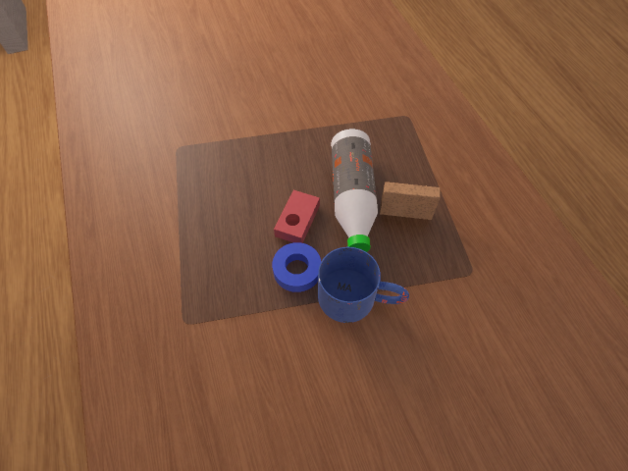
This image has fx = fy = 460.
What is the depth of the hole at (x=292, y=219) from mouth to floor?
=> approximately 1.7cm
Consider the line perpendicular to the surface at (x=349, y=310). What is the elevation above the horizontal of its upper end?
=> approximately 0°
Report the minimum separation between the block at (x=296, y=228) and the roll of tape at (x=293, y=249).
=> approximately 0.7cm
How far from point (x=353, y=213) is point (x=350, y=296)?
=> approximately 11.2cm
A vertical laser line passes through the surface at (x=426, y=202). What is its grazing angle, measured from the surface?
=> approximately 0°
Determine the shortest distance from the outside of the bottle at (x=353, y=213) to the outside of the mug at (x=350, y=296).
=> approximately 1.8cm
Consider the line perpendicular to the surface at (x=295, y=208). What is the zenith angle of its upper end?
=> approximately 1°
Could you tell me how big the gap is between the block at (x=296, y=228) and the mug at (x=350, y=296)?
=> approximately 6.1cm
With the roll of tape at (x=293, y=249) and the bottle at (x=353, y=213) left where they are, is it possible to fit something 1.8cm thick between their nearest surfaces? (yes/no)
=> yes
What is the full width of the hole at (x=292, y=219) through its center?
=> approximately 2.1cm
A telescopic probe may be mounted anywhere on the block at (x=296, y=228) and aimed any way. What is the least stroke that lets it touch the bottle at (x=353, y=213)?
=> approximately 2.1cm
